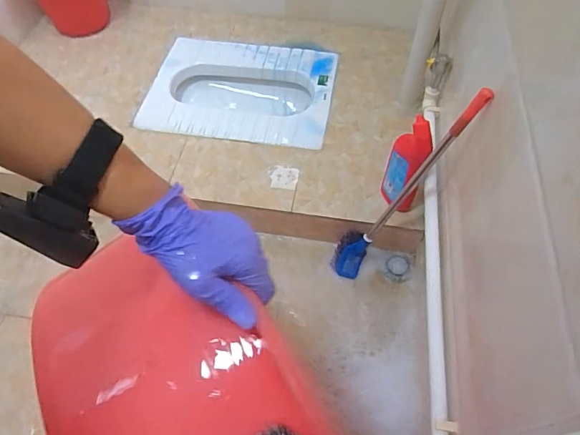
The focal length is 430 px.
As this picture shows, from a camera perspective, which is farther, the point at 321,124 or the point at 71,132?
the point at 321,124

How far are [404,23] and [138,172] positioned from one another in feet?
3.795

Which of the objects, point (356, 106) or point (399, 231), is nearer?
point (399, 231)

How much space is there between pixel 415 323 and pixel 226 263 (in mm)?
667

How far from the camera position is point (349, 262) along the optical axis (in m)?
0.937

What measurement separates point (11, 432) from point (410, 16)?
1.378 meters

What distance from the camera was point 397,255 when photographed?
982mm

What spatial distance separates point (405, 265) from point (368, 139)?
1.048ft

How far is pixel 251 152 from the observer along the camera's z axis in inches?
40.48

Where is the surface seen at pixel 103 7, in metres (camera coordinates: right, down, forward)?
(-0.538, -0.606, 1.228)

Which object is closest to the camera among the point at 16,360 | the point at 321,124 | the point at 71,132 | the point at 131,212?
the point at 71,132

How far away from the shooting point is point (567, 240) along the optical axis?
1.213 feet

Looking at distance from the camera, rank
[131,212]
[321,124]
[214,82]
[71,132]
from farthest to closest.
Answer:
[214,82] > [321,124] > [131,212] > [71,132]

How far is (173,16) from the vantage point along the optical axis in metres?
1.309

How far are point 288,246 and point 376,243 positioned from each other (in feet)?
0.678

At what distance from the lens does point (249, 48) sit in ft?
4.056

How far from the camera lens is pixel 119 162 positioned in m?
0.303

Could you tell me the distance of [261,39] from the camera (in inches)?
49.32

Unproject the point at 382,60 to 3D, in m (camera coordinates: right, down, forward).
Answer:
(0.260, -0.444, 1.205)

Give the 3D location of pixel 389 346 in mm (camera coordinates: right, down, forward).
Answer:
(203, 264, 872)

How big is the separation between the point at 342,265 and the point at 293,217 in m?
0.153

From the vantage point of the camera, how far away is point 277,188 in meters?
0.971
